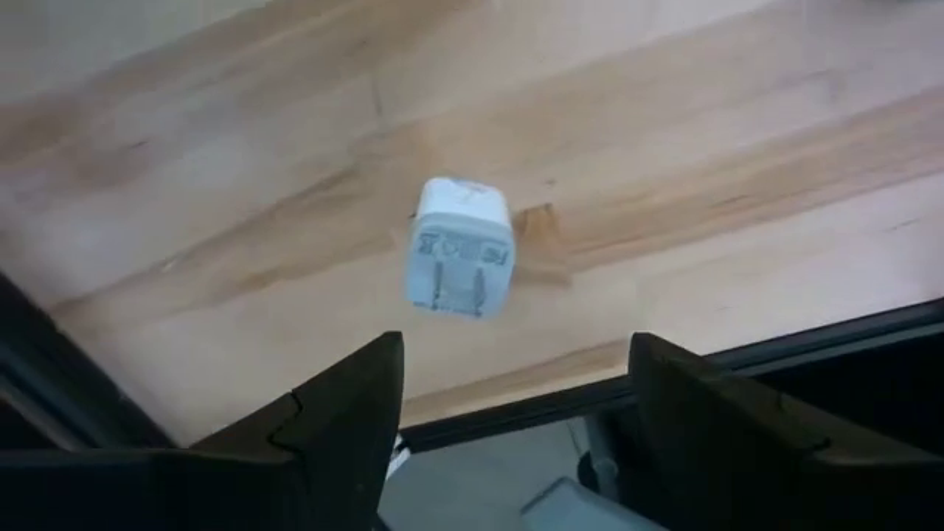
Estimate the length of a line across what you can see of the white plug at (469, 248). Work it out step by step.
Physical span ≈ 3.1 cm
Edges: (412, 239), (514, 256)
Span in pixels = √((514 − 412)² + (256 − 239)²) = 103 px
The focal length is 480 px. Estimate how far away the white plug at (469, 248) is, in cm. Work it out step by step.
Distance = focal length × physical span ÷ span in pixels = 480 × 3.1 ÷ 103 = 14.4 cm
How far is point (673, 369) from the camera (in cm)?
8.7
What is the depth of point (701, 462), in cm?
7.9
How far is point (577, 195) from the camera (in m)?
0.180
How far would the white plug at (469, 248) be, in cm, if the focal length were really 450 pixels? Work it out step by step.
Distance = focal length × physical span ÷ span in pixels = 450 × 3.1 ÷ 103 = 13.5 cm
